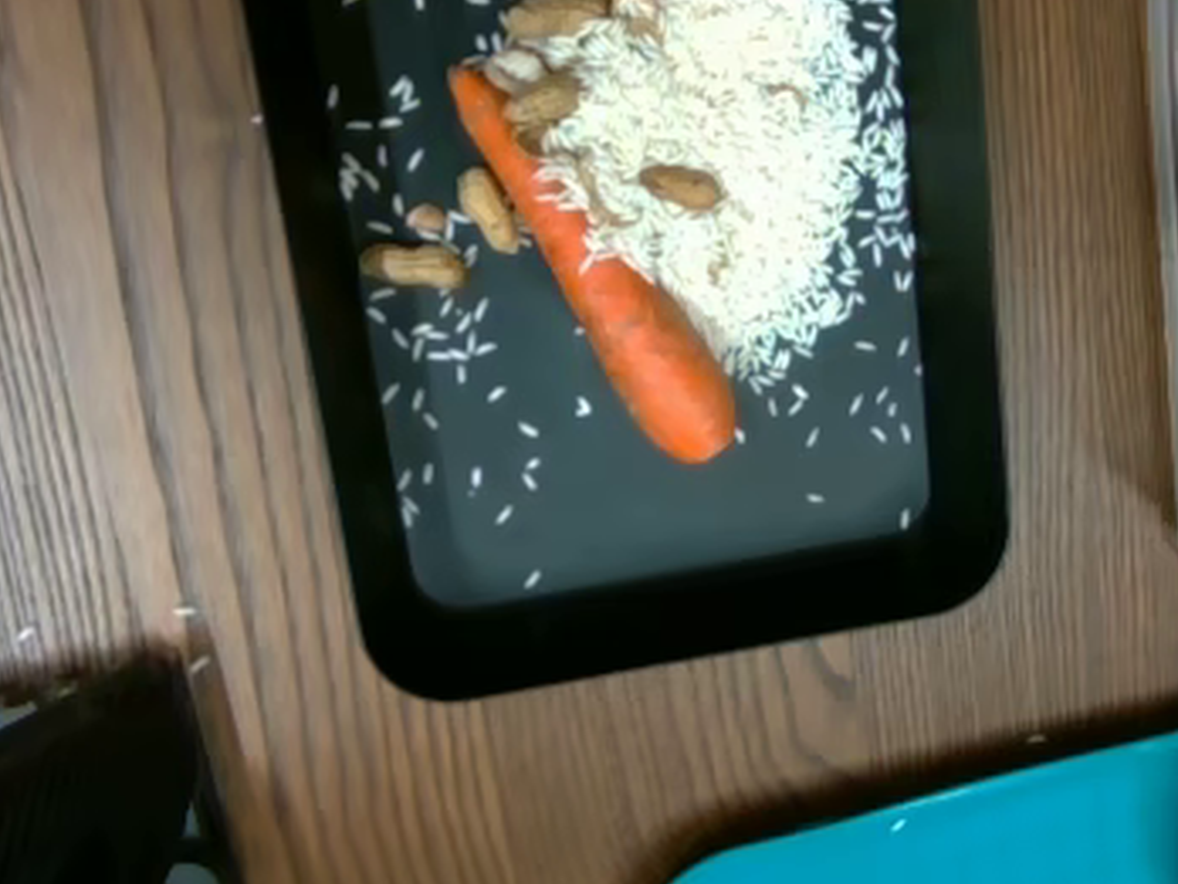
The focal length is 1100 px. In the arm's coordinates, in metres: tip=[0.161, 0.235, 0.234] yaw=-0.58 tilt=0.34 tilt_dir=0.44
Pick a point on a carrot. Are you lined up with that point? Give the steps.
Carrot: pixel (665, 374)
Where the gripper would land: (570, 322)
Error right in the image ≈ 0.026 m
Error up in the image ≈ -0.012 m
Image right, in the arm's axes = (cos(yaw), sin(yaw)) = (cos(-0.58), sin(-0.58)) = (0.836, -0.548)
Image up, in the arm's axes = (-sin(yaw), cos(yaw)) = (0.548, 0.836)
Move = error right × image right + error up × image up = 0.026 × (0.836, -0.548) + (-0.012) × (0.548, 0.836) = (0.015, -0.024) m
Goal = tip + move = (0.161, 0.235) + (0.015, -0.024) = (0.176, 0.211) m
Distance to move = √(0.015² + (-0.024)²) = 0.028 m
Lined up (within 0.02 m)? 0.028 ≥ 0.02, so no
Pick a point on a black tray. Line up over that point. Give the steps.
Black tray: pixel (658, 560)
Where the gripper would land: (570, 322)
Error right in the image ≈ 0.026 m
Error up in the image ≈ -0.076 m
Image right, in the arm's axes = (cos(yaw), sin(yaw)) = (cos(-0.58), sin(-0.58)) = (0.836, -0.548)
Image up, in the arm's axes = (-sin(yaw), cos(yaw)) = (0.548, 0.836)
Move = error right × image right + error up × image up = 0.026 × (0.836, -0.548) + (-0.076) × (0.548, 0.836) = (-0.020, -0.078) m
Goal = tip + move = (0.161, 0.235) + (-0.020, -0.078) = (0.141, 0.157) m
Distance to move = √((-0.020)² + (-0.078)²) = 0.081 m
Lined up before the move (within 0.02 m)? 0.081 ≥ 0.02, so no
